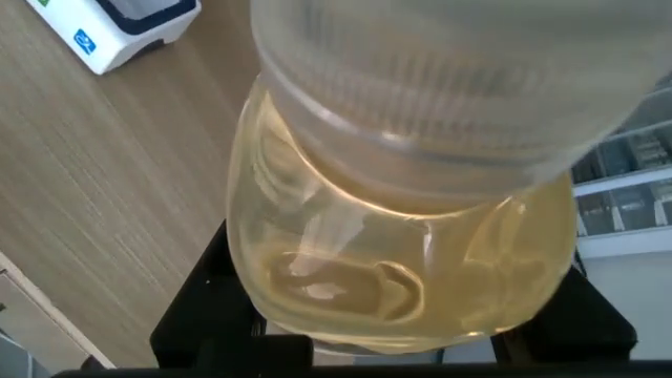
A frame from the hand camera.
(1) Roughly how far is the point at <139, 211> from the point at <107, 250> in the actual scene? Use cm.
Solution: Approximately 3.8 cm.
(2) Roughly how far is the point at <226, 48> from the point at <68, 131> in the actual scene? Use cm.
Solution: Approximately 19.7 cm.
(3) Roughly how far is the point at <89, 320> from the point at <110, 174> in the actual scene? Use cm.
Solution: Approximately 10.7 cm.
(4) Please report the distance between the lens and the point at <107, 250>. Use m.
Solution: Approximately 0.248 m.
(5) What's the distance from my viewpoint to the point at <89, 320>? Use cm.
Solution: Approximately 23.1 cm.
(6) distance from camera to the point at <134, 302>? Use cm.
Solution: Approximately 25.5 cm.
